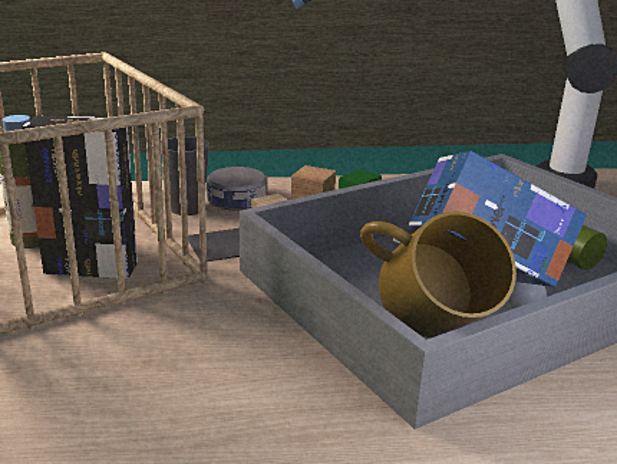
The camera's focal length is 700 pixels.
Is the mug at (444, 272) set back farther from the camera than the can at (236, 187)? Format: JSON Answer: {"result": false}
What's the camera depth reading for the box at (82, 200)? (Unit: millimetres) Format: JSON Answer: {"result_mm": 726}
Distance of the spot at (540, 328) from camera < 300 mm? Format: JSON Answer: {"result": false}
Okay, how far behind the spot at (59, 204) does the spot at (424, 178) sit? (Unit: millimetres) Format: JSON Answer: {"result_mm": 153}
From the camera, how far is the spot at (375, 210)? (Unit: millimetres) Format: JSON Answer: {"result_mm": 857}
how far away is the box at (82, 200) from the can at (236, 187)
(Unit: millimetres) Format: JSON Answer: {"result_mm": 250}
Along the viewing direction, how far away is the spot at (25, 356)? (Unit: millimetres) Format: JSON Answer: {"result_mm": 628}
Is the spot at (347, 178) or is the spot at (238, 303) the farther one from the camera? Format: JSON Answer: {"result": "spot at (347, 178)"}
